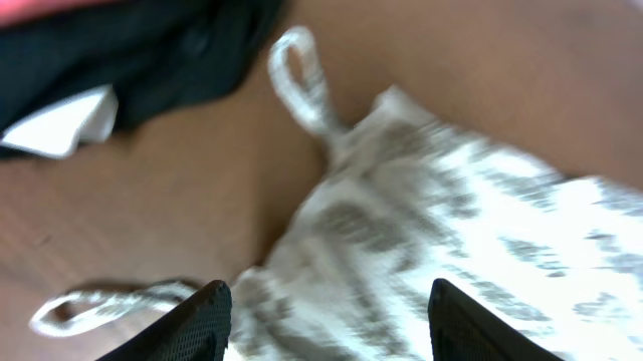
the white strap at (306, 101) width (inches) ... 1.4
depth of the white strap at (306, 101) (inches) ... 9.0
